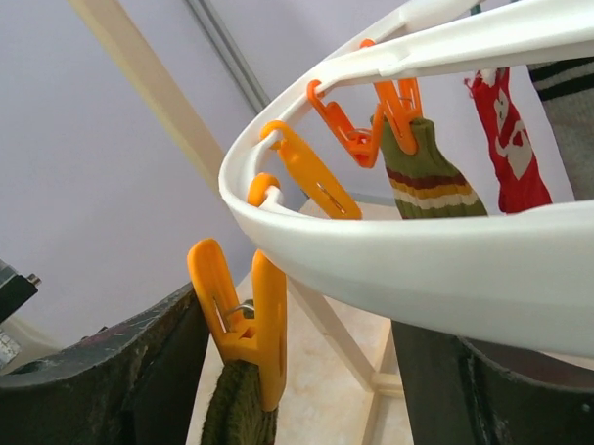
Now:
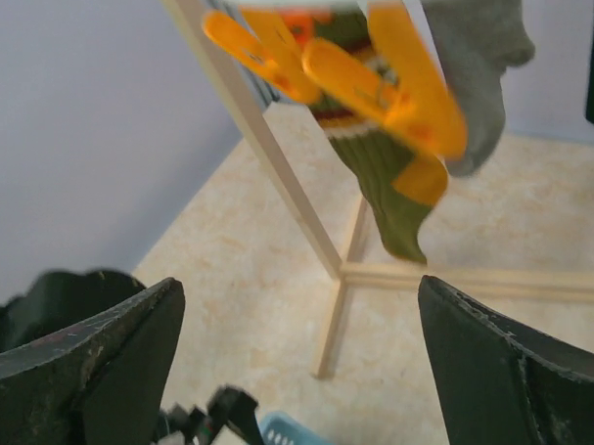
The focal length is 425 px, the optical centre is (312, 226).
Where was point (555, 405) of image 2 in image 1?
on the gripper
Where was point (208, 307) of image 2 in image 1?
hidden
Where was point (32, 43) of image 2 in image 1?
[91, 160]
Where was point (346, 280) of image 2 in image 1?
[380, 391]
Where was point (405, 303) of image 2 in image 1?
hidden
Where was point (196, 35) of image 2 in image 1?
[211, 175]
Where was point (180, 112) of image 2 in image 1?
[222, 210]
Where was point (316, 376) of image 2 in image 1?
out of view
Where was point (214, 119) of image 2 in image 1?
hidden
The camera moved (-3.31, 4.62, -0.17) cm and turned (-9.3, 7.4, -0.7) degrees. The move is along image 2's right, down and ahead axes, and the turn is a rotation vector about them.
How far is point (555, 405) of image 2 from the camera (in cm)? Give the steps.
Match in image 1: it moves with the camera, so can't triangulate
Estimated depth ≈ 6.8 cm
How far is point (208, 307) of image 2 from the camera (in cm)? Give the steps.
Match in image 1: hidden, so can't triangulate
Estimated depth ≈ 63.9 cm
